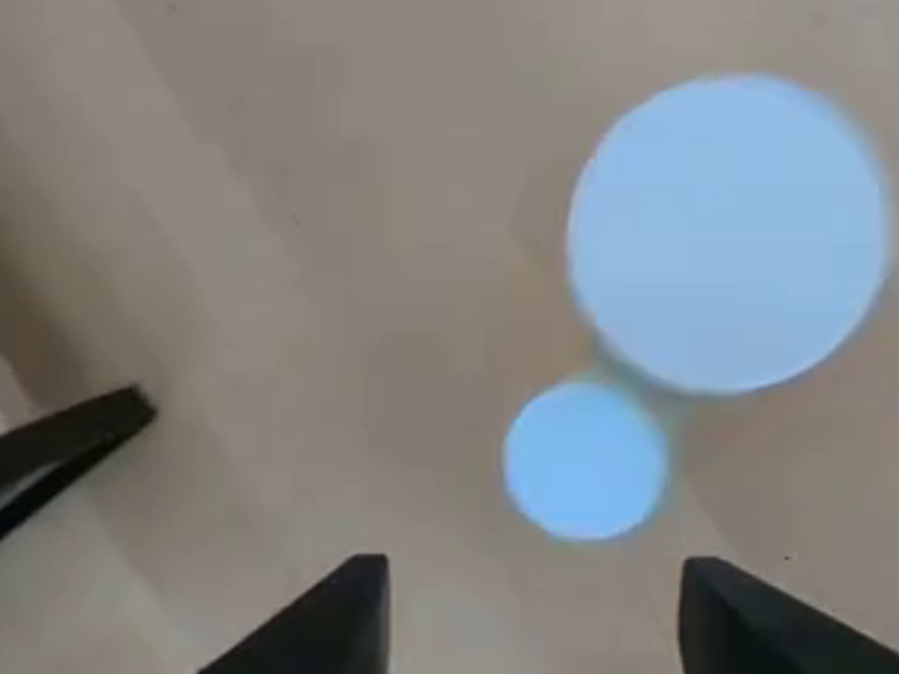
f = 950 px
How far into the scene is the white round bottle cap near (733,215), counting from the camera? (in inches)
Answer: The camera is 5.3 in from the white round bottle cap near (733,215).
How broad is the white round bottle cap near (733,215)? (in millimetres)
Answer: 44 mm wide.
